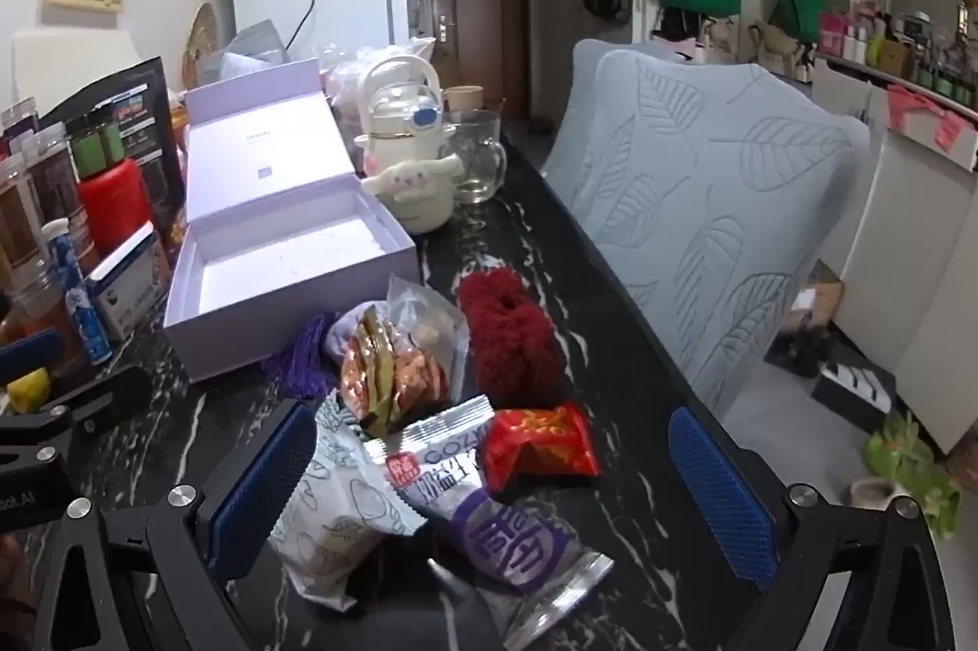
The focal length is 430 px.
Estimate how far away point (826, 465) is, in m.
0.87
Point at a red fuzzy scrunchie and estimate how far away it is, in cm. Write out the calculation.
Position in the image: (519, 365)
Opposite edges: (470, 349), (553, 330)
Size in pixels = √((553 − 470)² + (349 − 330)²) = 85 px
Actual size ≈ 5.0 cm
Depth = focal length × actual size / size in pixels = 430 × 5.0 / 85 = 25.3 cm
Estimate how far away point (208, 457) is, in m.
0.23
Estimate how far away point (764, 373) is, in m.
1.20
